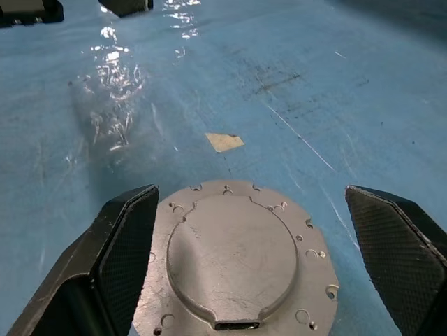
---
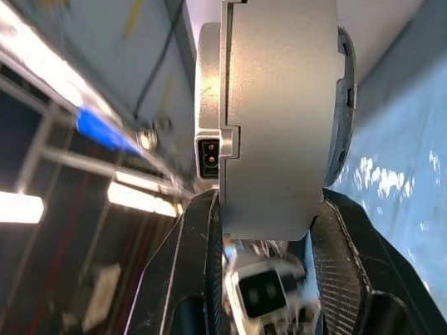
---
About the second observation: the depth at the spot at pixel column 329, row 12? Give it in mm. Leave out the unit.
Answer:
78
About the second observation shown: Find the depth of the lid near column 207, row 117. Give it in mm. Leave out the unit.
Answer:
87
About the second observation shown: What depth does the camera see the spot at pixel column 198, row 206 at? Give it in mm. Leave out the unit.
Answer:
85
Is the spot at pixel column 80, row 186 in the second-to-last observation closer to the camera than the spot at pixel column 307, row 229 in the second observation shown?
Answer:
no
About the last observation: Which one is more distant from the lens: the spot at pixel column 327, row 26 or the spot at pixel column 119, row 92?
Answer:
spot at pixel column 119, row 92
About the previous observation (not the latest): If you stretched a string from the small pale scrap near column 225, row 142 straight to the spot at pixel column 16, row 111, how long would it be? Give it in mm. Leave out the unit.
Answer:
236
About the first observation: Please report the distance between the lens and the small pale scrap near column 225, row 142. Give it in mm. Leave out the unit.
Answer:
240
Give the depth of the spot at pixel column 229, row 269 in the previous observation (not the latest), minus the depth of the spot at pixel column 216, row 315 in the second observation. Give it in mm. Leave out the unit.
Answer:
47
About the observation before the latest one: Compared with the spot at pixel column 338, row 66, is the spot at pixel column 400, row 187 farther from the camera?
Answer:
no
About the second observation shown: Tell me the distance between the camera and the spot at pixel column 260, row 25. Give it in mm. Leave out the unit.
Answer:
77
